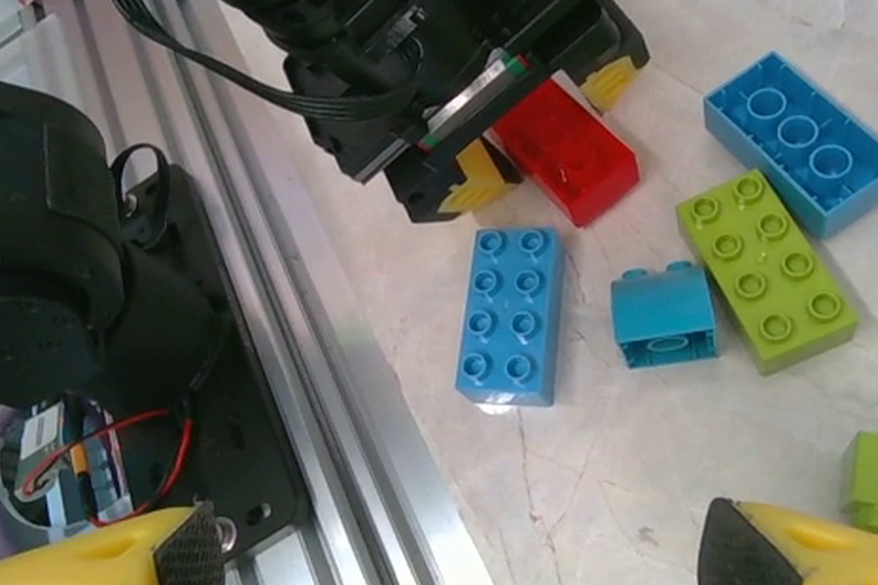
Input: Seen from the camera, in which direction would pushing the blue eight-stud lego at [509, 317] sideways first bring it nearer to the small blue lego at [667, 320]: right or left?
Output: right
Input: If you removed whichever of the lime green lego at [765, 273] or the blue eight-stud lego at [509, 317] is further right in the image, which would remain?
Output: the blue eight-stud lego
